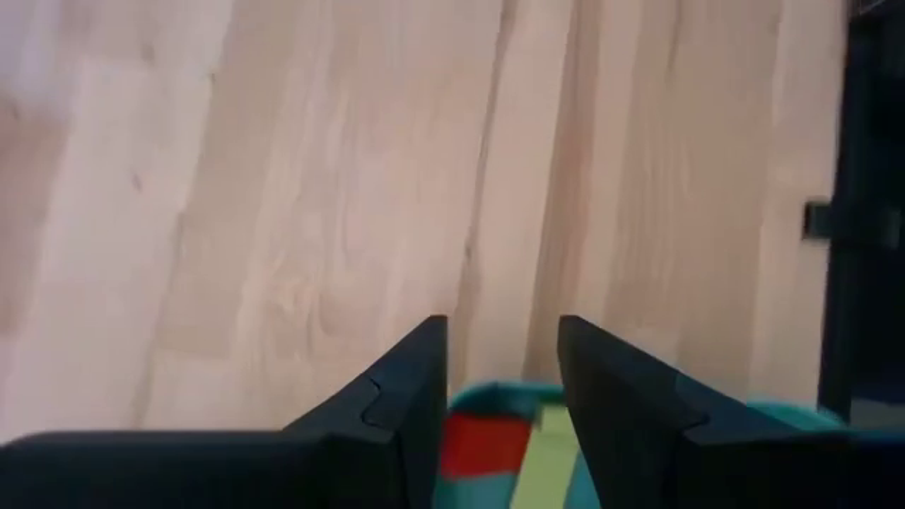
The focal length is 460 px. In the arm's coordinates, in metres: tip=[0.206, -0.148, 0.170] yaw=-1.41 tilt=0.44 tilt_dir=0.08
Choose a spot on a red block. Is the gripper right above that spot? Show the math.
Red block: at (485, 443)
Going straight down, the gripper lands at: (461, 314)
Error right in the picture ≈ 0.014 m
Error up in the picture ≈ -0.077 m
Picture right, in the arm's axes = (cos(yaw), sin(yaw)) = (cos(-1.41), sin(-1.41)) = (0.160, -0.987)
Picture up, in the arm's axes = (-sin(yaw), cos(yaw)) = (0.987, 0.160)
Move = error right × picture right + error up × picture up = 0.014 × (0.160, -0.987) + (-0.077) × (0.987, 0.160) = (-0.074, -0.026) m
Goal = tip + move = (0.206, -0.148) + (-0.074, -0.026) = (0.132, -0.174) m
Length of the move = √((-0.074)² + (-0.026)²) = 0.078 m
Lined up (within 0.02 m)? 0.078 ≥ 0.02, so no
